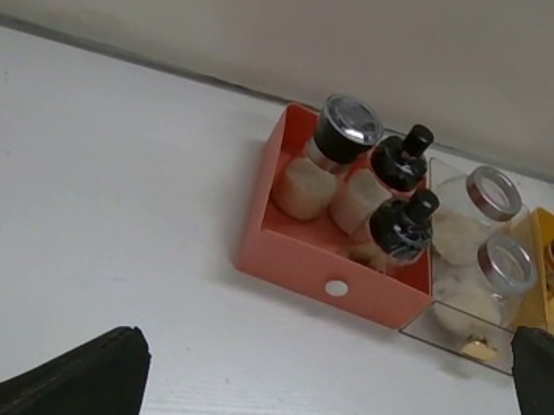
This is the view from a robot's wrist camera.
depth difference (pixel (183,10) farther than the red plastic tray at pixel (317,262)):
118 millimeters
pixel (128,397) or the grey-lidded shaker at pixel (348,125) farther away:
the grey-lidded shaker at pixel (348,125)
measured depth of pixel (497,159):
918 millimeters
